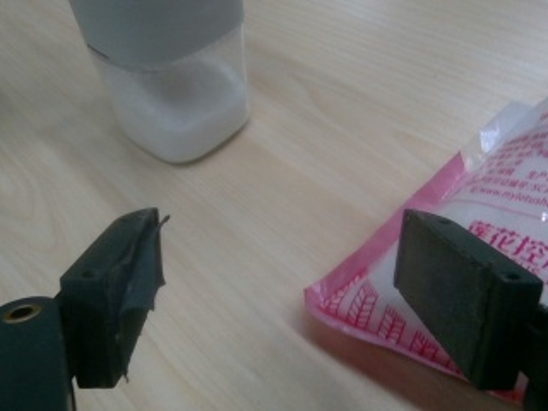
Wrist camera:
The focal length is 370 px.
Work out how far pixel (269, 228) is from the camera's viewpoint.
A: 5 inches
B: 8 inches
B
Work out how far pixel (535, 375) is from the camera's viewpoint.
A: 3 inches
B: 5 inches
A
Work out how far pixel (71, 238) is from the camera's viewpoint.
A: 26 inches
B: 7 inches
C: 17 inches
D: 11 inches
B
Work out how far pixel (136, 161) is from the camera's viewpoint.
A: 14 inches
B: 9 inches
B
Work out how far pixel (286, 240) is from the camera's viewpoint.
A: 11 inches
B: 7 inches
B
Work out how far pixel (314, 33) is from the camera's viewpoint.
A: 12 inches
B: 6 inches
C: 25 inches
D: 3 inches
A
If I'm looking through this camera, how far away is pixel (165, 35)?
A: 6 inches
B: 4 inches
A
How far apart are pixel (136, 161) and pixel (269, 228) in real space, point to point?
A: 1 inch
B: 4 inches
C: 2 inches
B
